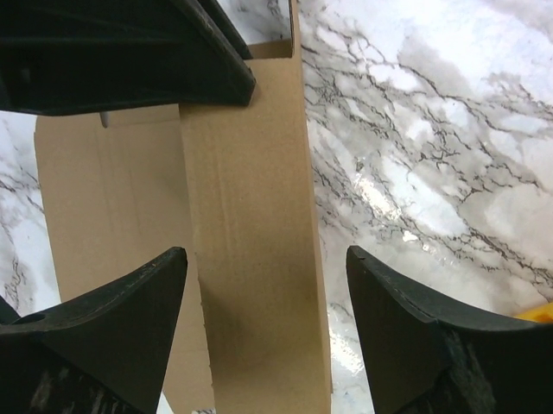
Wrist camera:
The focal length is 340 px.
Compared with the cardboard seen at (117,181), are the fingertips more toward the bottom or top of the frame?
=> bottom
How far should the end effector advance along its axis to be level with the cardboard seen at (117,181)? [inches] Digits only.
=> 3.5
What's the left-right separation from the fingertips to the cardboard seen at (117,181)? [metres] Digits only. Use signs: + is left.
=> +0.108
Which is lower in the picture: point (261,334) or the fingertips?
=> point (261,334)
